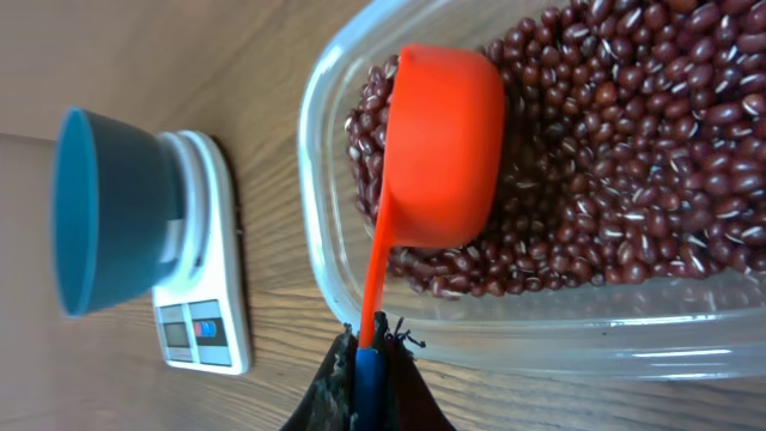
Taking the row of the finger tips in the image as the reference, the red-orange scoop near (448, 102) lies above it.
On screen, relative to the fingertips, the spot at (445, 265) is higher.
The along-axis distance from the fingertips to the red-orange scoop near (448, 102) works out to 3 centimetres.
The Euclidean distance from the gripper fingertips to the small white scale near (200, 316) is 29 centimetres.
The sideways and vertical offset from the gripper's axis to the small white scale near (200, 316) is 16 centimetres to the left and 15 centimetres down.
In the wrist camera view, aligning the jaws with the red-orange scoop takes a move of 2 centimetres to the right and 6 centimetres up.
